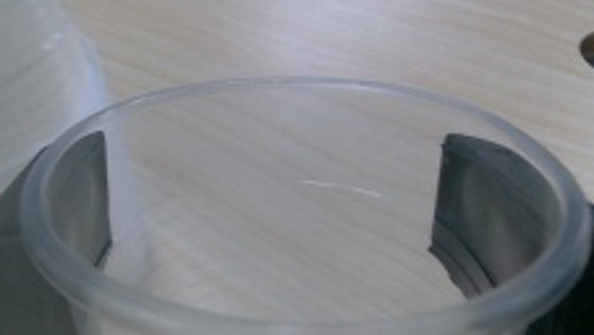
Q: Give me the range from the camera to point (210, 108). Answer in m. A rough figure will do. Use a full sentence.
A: Relative to the camera, point (210, 108) sits at a depth of 0.14 m.
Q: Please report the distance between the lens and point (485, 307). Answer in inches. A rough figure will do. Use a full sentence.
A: In this image, the depth of point (485, 307) is roughly 3 in.
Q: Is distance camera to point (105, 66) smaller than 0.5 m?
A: yes
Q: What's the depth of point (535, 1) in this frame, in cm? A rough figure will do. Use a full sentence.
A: Point (535, 1) lies at roughly 36 cm from the camera.
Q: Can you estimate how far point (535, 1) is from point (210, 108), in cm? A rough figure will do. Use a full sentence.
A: Point (210, 108) and point (535, 1) sit about 29 cm from each other.
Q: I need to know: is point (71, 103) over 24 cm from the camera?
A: no
